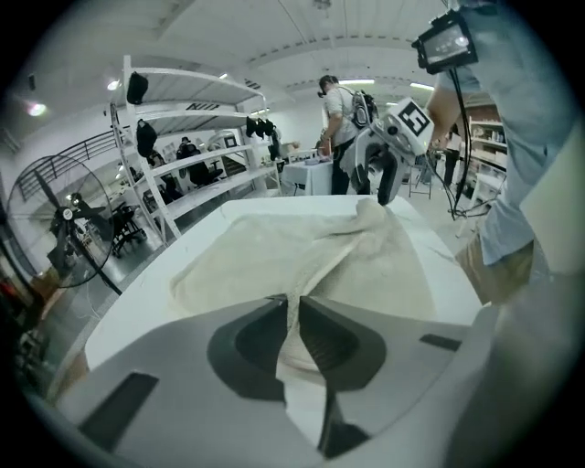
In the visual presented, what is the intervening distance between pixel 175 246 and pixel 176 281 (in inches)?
6.45

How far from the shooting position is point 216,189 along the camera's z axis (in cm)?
131.4

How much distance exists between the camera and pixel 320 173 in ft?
5.050

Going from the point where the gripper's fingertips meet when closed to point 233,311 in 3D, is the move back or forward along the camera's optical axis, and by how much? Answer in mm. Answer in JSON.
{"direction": "back", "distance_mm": 36}

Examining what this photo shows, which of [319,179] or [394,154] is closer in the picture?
[394,154]

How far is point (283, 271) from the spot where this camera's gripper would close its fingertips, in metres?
0.115

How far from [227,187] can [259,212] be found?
1.203 m

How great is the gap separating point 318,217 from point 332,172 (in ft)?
4.859

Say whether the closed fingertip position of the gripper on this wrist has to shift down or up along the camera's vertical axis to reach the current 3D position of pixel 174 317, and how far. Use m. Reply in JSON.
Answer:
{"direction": "down", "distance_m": 0.086}

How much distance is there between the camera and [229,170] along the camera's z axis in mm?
4307

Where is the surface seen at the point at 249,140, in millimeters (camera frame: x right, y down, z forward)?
(-739, -1610, 2141)

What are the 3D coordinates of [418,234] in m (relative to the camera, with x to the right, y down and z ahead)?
(0.275, 0.008, 0.239)

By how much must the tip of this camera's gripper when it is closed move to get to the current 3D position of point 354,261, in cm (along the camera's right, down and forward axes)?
(9.3, -0.3, 9.8)

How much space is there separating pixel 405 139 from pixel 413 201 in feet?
8.219

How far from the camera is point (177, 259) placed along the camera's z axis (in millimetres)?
285

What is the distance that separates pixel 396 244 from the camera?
22.8 centimetres

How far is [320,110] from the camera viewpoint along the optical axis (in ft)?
13.055

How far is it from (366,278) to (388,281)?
0.036m

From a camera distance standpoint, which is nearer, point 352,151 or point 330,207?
point 352,151

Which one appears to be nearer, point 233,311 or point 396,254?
point 233,311

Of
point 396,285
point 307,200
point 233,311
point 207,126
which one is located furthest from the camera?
point 207,126

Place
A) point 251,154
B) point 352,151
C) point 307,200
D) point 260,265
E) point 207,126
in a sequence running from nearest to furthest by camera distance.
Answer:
1. point 352,151
2. point 260,265
3. point 307,200
4. point 207,126
5. point 251,154

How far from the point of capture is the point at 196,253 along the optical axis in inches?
11.61

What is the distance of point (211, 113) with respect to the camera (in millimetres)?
1001

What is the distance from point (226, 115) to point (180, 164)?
0.828 metres

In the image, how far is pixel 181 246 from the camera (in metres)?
0.330

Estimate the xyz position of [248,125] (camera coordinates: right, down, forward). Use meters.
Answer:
(-0.556, -1.348, 1.473)
